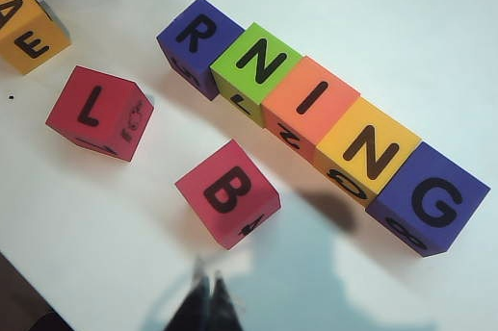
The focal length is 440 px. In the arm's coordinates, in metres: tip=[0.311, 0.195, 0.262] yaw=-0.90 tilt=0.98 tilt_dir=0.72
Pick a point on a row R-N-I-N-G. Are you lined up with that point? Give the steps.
Row R-N-I-N-G: pixel (323, 125)
Where the gripper would land if it went straight down: (265, 309)
Offset right in the image ~ 0.041 m
Offset up in the image ~ 0.117 m
Image right, in the arm's axes = (cos(yaw), sin(yaw)) = (cos(-0.90), sin(-0.90)) = (0.622, -0.783)
Image up, in the arm's axes = (-sin(yaw), cos(yaw)) = (0.783, 0.622)
Move = offset right * image right + offset up * image up = 0.041 * (0.622, -0.783) + 0.117 * (0.783, 0.622) = (0.117, 0.041) m
Goal = tip + move = (0.311, 0.195) + (0.117, 0.041) = (0.428, 0.236) m
Length of the move = sqrt(0.117**2 + 0.041**2) = 0.124 m
Lined up (within 0.02 m)? 0.124 >= 0.02, so no
